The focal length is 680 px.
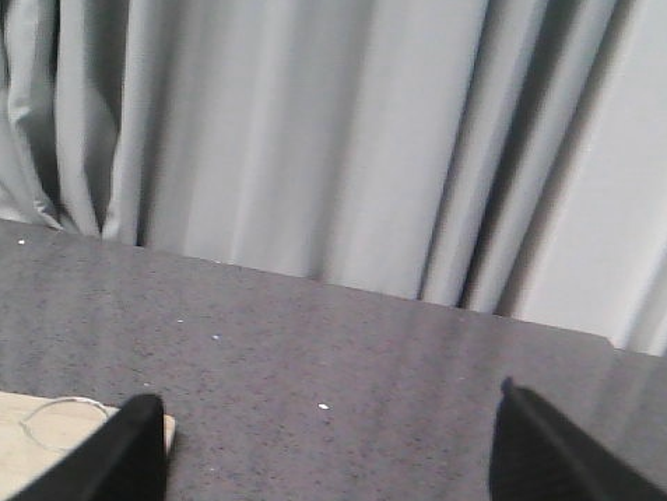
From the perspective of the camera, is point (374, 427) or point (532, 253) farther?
point (532, 253)

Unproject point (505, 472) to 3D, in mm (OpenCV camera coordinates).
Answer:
(28, 36, 110)

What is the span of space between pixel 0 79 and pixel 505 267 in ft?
1.95

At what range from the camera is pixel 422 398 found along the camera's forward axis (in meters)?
0.64

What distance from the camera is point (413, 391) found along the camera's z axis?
2.130 feet

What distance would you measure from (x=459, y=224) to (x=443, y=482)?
0.33m

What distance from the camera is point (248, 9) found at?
0.72m

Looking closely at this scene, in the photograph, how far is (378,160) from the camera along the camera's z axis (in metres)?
0.77

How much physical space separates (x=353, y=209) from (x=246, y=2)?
0.829ft

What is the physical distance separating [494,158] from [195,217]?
0.35 meters

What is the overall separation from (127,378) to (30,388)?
7.5 cm

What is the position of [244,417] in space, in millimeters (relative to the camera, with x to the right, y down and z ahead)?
(-74, 138, 565)

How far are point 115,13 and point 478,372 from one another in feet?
1.74

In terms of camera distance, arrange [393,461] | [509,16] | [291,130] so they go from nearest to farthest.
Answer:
[393,461] → [509,16] → [291,130]

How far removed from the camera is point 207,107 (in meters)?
0.77

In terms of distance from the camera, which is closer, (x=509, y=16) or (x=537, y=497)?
(x=537, y=497)

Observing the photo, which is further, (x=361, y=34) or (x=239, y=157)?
(x=239, y=157)

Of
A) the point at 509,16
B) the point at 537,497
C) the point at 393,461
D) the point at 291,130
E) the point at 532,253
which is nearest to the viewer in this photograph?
the point at 537,497

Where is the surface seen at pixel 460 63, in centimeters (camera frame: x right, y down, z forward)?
(13.1, -19.3, 70.8)

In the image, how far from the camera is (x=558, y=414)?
10.5 cm

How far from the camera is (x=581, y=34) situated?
708 millimetres

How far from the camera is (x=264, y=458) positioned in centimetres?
52.7

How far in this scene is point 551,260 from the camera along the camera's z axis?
80.0cm
